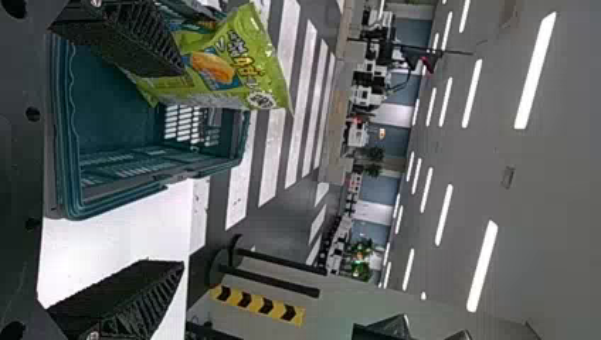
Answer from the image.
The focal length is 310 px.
Operator: Who is nearer to the camera, the spot at pixel x=234, y=271 or the green bag at x=218, y=67?
Robot: The green bag at x=218, y=67 is closest.
Operator: So how far away from us is the spot at pixel x=539, y=244 in this picture? A rough figure will do.
Robot: I'd estimate 2.8 meters.
Operator: Determine whether the spot at pixel x=545, y=133 is located at a distance greater than 5.4 meters from the camera.
Robot: No.
Operator: Distance from camera: which is greater, the spot at pixel x=543, y=234 or the spot at pixel x=476, y=288?
Robot: It's the spot at pixel x=476, y=288.
Operator: How distant is the spot at pixel x=476, y=288 from the green bag at x=218, y=67? A rough figure will do.
Robot: Somewhere around 4.5 meters.
Operator: What depth does the camera see the spot at pixel x=55, y=224 at? A rough figure will do.
Robot: 0.4 meters or so.
Operator: Distance between the spot at pixel x=234, y=271 and the spot at pixel x=301, y=65 please
A rough figure will do.
Robot: Around 2.6 meters.
